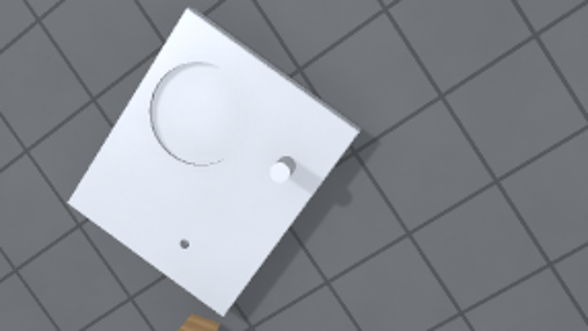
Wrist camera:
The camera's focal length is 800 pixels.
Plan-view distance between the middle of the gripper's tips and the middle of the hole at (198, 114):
8 centimeters
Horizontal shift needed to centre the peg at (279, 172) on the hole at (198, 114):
4 centimeters
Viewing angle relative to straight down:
12 degrees
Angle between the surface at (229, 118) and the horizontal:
0 degrees
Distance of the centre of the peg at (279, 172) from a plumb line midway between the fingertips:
4 centimeters
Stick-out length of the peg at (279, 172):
2 centimeters
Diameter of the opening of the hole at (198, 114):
5 centimeters
